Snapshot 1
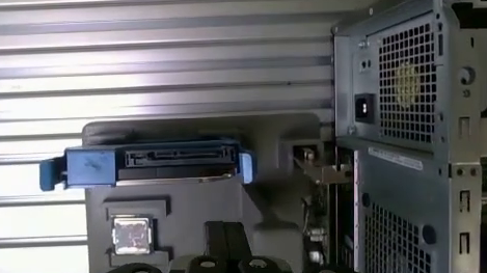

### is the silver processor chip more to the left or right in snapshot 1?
left

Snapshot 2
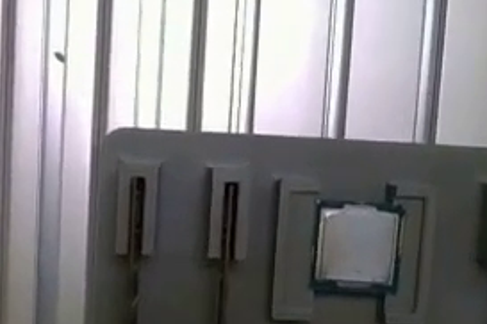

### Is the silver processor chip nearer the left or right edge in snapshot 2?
right

